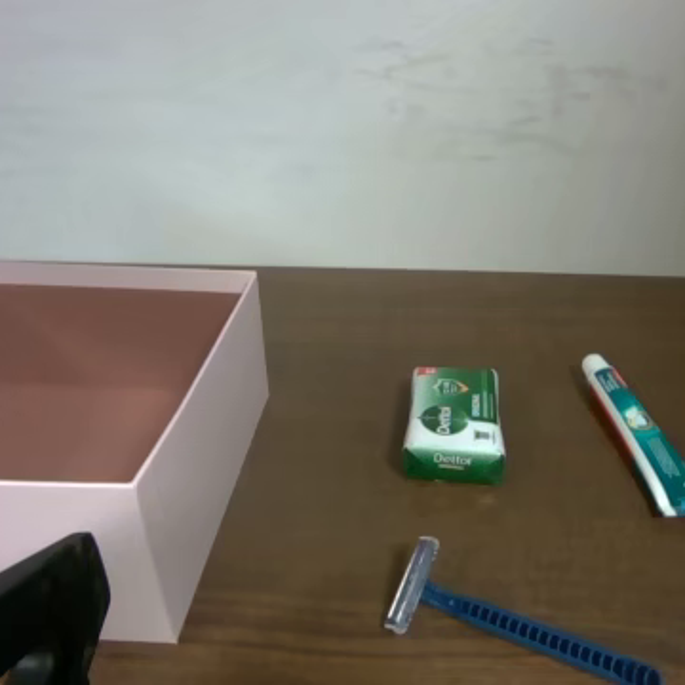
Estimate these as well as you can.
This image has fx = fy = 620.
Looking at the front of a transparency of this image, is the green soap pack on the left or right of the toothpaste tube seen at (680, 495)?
Left.
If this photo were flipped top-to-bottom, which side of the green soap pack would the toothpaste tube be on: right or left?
Right.
